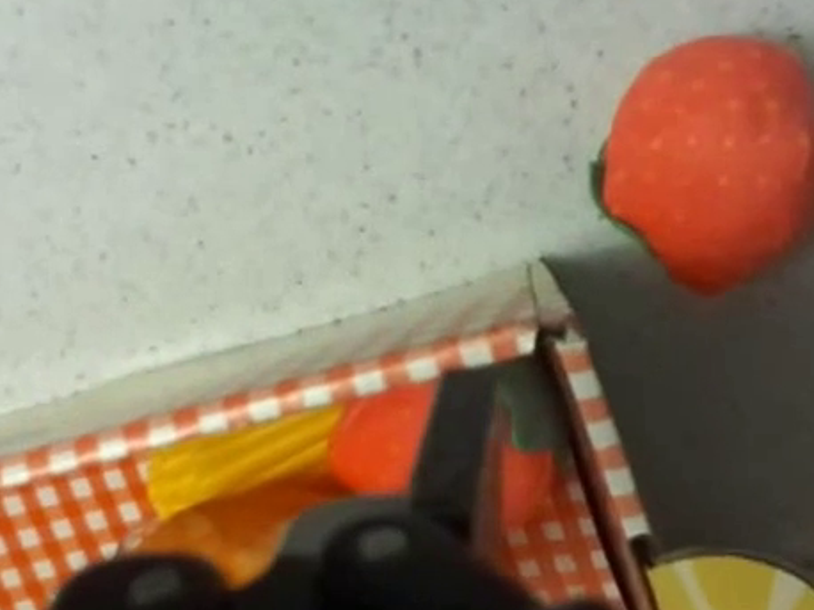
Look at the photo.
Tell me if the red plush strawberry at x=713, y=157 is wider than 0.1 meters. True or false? false
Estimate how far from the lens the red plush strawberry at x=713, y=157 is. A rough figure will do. roughly 0.28 meters
